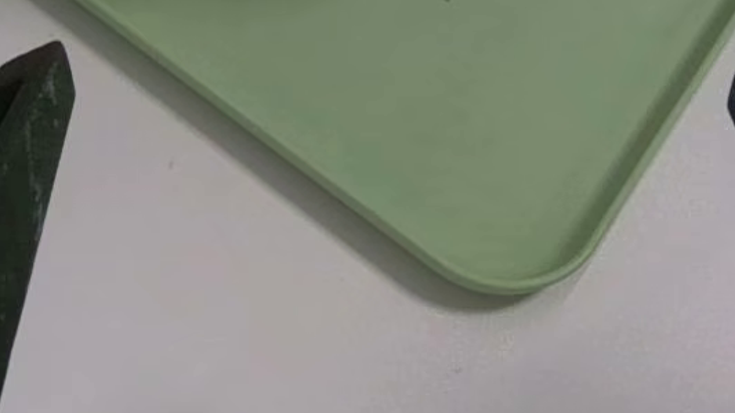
Does the spot at pixel <323, 347> sit beyond the 20 centimeters mark from the camera?
A: Yes
B: No
A
how far away is the spot at pixel <694, 187> from the camera in this shot
A: 47.0 centimeters
B: 29.7 centimeters
B
Where along the depth axis is the spot at pixel <154, 252>, counting from the camera?
A: 7.9 centimeters
B: 26.5 centimeters
C: 14.4 centimeters
B
Estimate how far from the lens the spot at pixel <641, 293> is.
A: 16.4 centimeters
B: 5.6 centimeters
C: 9.5 centimeters
D: 28.0 centimeters
D
